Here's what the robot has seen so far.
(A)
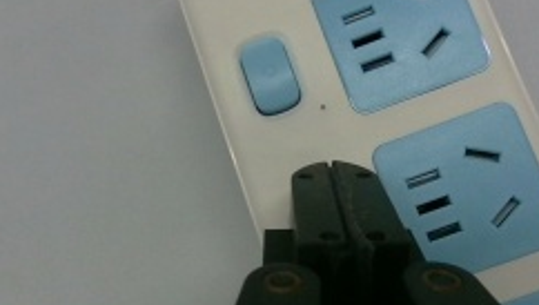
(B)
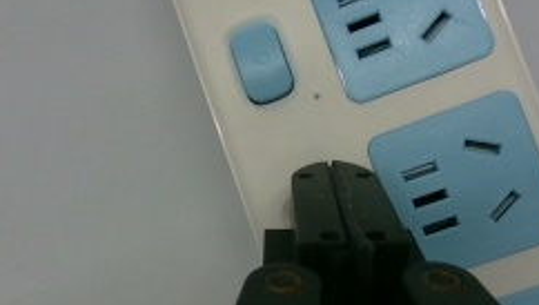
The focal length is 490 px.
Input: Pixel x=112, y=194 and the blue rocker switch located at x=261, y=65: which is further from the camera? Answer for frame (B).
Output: Looks like pixel x=112, y=194.
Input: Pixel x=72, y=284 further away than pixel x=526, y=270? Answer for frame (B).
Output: yes
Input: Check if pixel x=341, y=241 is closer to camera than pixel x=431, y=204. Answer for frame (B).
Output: yes
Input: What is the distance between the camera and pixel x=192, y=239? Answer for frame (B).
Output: I'd say 145 mm.
